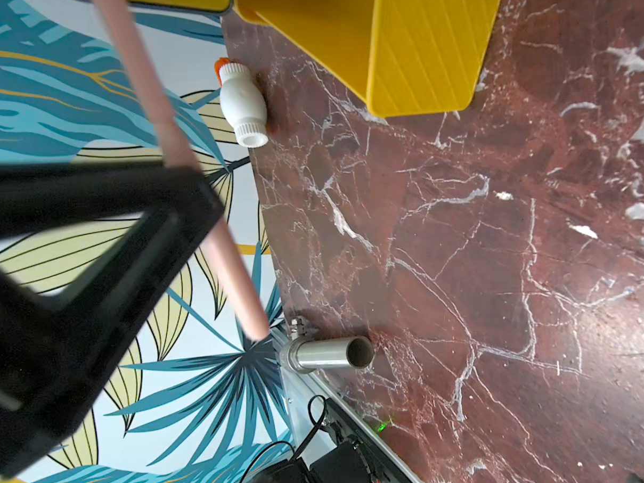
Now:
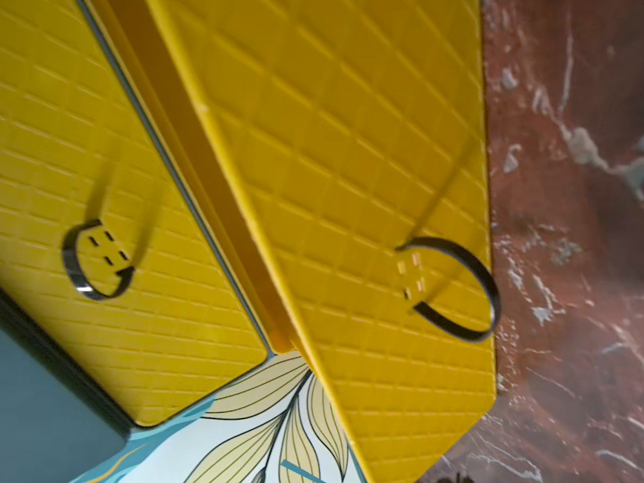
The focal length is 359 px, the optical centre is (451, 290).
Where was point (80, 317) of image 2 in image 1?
out of view
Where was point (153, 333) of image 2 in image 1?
out of view
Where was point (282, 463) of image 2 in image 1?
hidden
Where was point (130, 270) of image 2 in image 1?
out of view
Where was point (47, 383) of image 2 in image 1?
out of view
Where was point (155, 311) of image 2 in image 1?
out of view
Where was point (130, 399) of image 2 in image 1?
out of view
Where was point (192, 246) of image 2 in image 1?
out of view
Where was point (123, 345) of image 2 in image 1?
out of view
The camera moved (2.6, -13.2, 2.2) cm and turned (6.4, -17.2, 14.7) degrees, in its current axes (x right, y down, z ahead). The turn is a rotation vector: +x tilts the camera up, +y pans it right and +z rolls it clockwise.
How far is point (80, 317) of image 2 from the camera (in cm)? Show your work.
In image 1: out of view, so can't triangulate
Estimated depth ≈ 15.7 cm
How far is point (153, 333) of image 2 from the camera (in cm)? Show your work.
In image 1: out of view, so can't triangulate
Estimated depth ≈ 17.7 cm
